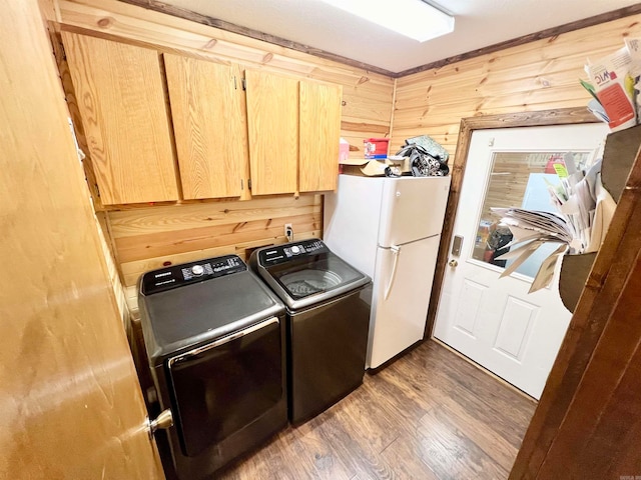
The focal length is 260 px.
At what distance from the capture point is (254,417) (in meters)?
1.38

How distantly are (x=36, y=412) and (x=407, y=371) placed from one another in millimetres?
2263

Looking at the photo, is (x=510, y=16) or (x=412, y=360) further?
(x=412, y=360)

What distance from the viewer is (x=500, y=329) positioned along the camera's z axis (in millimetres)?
1943

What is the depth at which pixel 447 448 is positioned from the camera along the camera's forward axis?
1.53 m

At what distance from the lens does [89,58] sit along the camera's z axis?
0.96 metres

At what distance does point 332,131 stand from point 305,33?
1.98 ft

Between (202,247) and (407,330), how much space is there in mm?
1697

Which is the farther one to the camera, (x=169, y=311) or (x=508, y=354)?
(x=508, y=354)

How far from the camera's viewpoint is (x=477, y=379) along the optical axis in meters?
2.01

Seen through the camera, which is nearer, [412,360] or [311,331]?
[311,331]

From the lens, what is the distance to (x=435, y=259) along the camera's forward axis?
6.87 feet

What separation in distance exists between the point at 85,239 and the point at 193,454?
4.11 ft

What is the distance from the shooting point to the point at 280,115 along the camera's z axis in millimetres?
1443

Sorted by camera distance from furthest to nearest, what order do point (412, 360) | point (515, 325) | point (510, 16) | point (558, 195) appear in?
point (412, 360) > point (515, 325) > point (510, 16) > point (558, 195)

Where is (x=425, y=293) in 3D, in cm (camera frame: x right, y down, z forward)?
(87, 45, 213)

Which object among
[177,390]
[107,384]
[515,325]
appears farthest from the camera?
[515,325]

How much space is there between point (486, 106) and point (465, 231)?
2.94 ft

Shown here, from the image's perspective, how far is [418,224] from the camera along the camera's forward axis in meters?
1.81

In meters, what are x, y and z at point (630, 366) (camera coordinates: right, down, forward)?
(0.50, 0.20, 0.41)

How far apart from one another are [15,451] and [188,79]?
1.35m

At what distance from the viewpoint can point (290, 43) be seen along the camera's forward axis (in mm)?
1702

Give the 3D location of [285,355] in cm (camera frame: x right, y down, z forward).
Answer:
(-19, 64, 142)
